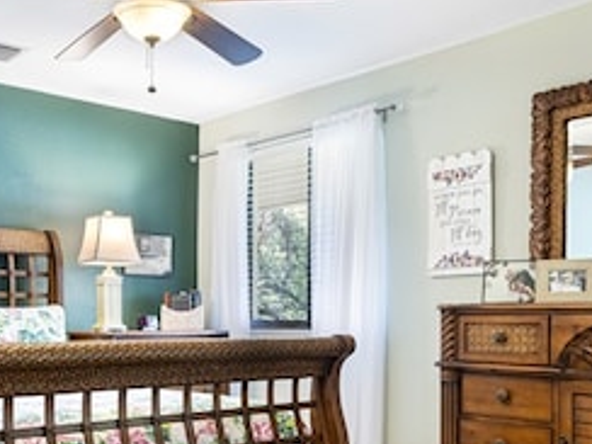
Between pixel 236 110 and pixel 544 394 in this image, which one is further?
pixel 236 110

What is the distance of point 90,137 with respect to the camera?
17.4 feet

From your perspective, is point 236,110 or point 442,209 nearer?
point 442,209

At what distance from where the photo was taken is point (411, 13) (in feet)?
13.2

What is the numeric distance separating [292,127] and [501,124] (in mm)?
1518

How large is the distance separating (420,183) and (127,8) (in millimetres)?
2145

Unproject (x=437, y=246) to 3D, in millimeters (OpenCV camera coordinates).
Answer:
(756, 151, 4376)

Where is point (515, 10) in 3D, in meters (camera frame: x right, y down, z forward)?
(1.02, -0.98, 4.06)

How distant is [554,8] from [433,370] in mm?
1879

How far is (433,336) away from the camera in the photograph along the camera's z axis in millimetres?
4332

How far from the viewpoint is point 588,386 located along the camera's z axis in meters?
3.28

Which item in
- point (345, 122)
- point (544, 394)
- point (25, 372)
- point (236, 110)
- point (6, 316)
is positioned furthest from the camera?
point (236, 110)

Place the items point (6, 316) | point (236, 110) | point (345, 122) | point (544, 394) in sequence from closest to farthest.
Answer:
point (544, 394)
point (6, 316)
point (345, 122)
point (236, 110)

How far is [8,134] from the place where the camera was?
15.9 feet

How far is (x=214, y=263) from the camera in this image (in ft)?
18.3

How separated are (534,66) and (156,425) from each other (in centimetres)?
272

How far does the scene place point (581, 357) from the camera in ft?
10.9

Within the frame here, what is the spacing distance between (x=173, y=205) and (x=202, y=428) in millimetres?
3329

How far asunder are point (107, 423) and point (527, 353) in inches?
76.9

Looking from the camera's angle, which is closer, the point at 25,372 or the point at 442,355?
the point at 25,372

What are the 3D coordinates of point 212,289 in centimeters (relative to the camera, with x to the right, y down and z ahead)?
(-62, 50, 559)

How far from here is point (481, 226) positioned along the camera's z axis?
166 inches

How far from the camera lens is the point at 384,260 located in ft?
15.1
